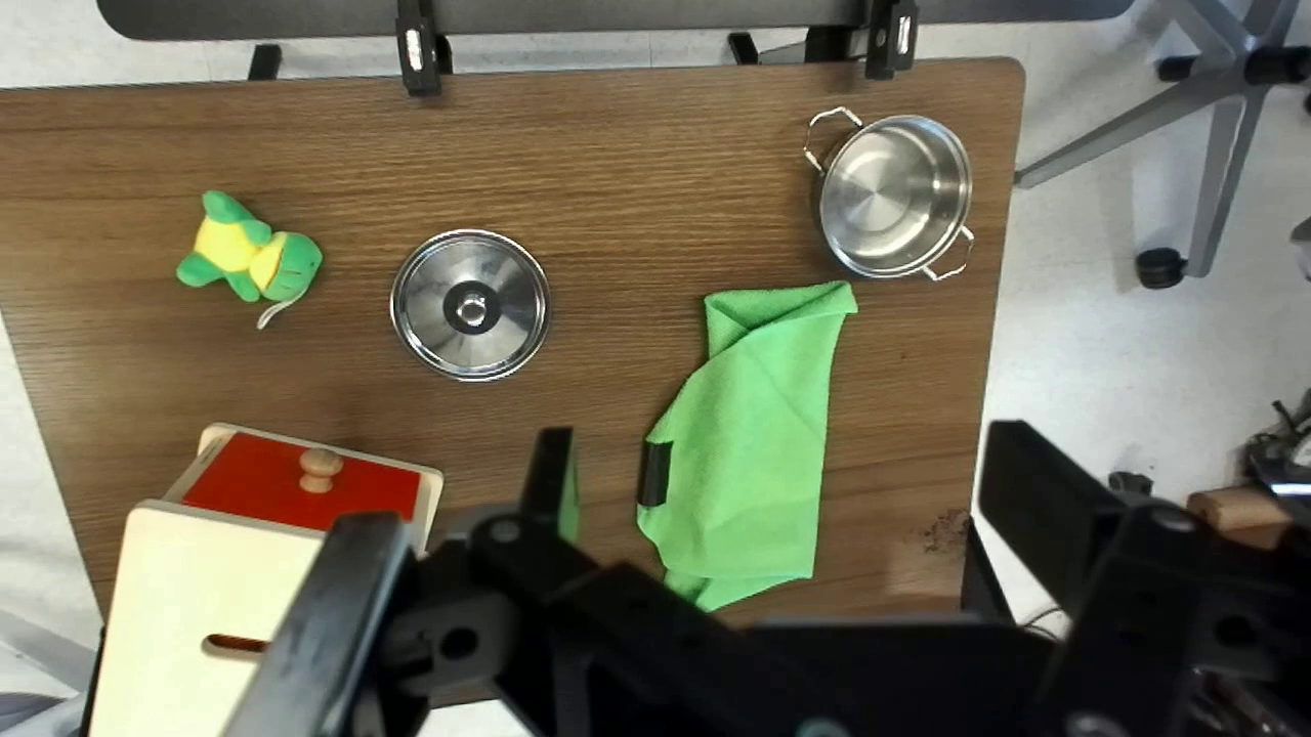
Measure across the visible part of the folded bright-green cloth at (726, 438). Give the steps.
Real size ≈ 12.5 cm
Endpoints: (654, 426), (825, 455)
Apparent size = sqrt((825 - 654)^2 + (455 - 426)^2) = 173 px
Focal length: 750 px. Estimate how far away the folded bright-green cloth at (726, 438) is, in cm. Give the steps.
Depth = focal length * real size / apparent size = 750 * 12.5 / 173 = 54.2 cm
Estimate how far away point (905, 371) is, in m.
0.53
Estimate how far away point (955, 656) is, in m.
0.09
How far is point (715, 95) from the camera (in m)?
0.44
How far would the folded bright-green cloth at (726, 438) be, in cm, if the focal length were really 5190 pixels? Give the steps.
Depth = focal length * real size / apparent size = 5190 * 12.5 / 173 = 375.0 cm
